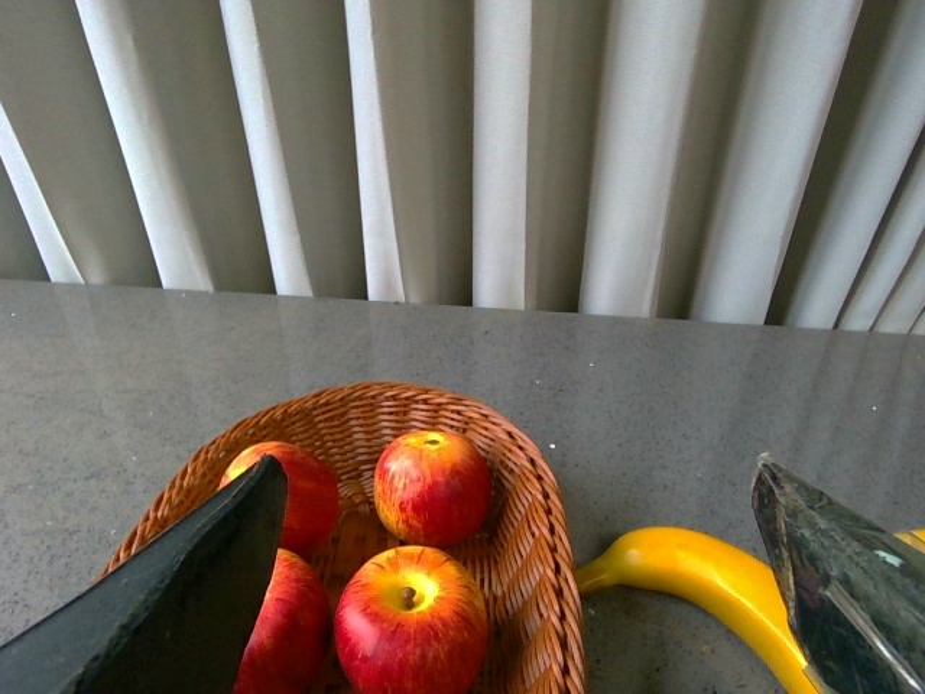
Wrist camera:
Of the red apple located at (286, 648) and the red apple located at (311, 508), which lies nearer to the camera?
The red apple located at (286, 648).
